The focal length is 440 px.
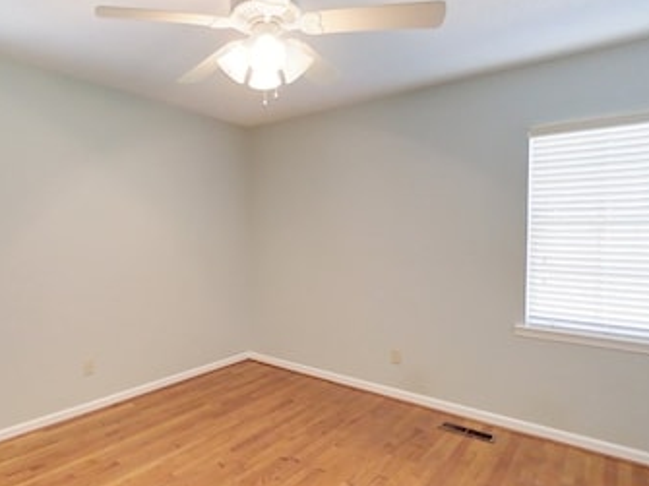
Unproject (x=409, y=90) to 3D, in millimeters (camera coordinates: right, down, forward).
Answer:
(565, -1140, 3505)

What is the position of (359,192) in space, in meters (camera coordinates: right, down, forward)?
(0.22, -0.42, 3.79)

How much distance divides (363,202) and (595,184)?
4.84 ft

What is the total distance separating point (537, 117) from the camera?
124 inches

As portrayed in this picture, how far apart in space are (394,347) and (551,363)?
101cm

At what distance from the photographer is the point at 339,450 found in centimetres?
270

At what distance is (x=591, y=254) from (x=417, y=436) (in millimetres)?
1526

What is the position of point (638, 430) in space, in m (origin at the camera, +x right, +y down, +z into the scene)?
(1.68, 1.06, 2.92)

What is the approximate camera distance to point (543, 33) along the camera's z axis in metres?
2.69

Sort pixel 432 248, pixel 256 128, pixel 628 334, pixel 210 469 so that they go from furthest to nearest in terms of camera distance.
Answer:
1. pixel 256 128
2. pixel 432 248
3. pixel 628 334
4. pixel 210 469

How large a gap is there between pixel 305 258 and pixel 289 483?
7.00 ft

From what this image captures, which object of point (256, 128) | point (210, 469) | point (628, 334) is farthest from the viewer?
point (256, 128)

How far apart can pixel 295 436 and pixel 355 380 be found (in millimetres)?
1103

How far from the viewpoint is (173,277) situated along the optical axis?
11.6ft

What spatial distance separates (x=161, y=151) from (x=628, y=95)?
3.02 metres

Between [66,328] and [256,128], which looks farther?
[256,128]

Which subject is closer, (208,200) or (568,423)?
(568,423)

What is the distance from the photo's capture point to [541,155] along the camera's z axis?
124 inches

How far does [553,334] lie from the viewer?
3.12 meters

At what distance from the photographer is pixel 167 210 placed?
11.4 feet

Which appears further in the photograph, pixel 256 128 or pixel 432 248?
pixel 256 128

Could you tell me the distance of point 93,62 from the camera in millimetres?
2503

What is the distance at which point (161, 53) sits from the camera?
2443 millimetres
